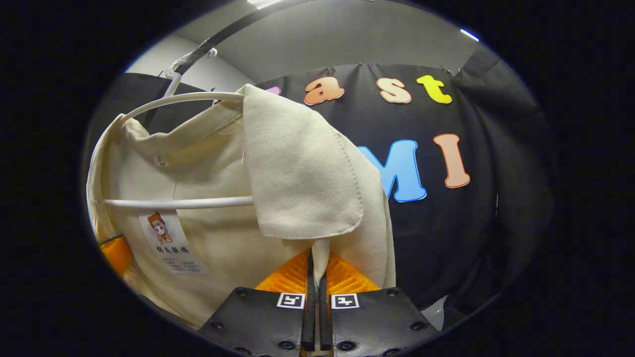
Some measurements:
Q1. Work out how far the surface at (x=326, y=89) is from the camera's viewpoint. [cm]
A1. 75.1

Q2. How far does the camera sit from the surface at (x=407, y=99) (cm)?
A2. 63.0

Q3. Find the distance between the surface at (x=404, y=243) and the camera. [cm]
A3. 53.3

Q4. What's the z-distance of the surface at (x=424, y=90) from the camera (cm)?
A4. 60.8

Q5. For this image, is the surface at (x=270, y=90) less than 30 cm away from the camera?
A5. no

